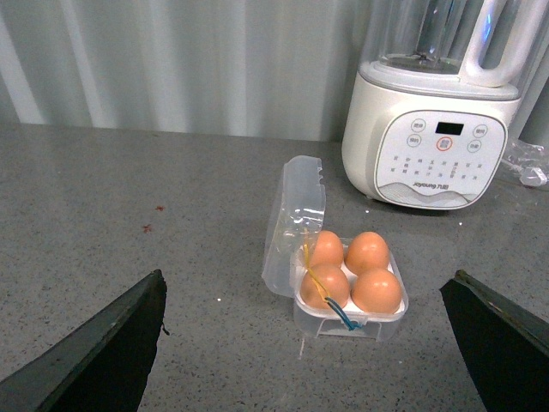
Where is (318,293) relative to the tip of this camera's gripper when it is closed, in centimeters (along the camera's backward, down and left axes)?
(-17.7, 4.5, -2.7)

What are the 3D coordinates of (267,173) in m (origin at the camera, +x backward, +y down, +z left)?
(-0.572, -0.062, 0.012)

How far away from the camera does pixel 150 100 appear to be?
66.9 cm

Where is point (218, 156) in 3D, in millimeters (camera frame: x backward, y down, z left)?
(-628, -100, 102)

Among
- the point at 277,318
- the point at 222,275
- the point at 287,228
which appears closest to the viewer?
the point at 287,228

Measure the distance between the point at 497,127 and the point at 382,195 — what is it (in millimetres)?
151

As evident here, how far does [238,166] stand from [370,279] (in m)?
0.367

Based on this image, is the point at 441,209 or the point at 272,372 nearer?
the point at 272,372

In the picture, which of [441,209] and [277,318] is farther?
[441,209]

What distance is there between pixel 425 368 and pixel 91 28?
721 mm

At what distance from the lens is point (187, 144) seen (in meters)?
0.675

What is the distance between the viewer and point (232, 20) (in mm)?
593

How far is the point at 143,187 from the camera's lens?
1.673 feet

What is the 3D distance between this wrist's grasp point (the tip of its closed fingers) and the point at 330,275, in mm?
187

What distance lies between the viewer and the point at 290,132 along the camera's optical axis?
2.242 feet

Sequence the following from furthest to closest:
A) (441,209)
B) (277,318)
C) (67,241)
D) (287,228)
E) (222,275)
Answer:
(441,209)
(67,241)
(222,275)
(277,318)
(287,228)

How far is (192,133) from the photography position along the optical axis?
0.702 m

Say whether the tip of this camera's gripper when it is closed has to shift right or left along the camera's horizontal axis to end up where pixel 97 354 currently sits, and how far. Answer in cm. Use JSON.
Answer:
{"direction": "left", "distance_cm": 4.4}

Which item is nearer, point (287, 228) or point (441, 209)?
point (287, 228)

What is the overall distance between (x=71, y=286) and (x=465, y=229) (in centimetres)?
47.7

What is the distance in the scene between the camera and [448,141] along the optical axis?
40.3cm

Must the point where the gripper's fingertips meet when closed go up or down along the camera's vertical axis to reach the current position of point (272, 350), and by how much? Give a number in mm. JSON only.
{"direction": "down", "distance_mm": 94}

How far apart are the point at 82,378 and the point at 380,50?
0.502 m

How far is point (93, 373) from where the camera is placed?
66mm

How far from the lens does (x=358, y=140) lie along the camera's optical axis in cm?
45.6

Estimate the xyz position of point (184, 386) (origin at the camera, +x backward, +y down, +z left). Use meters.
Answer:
(-0.254, 0.131, 0.067)

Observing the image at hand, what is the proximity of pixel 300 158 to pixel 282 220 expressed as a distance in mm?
59
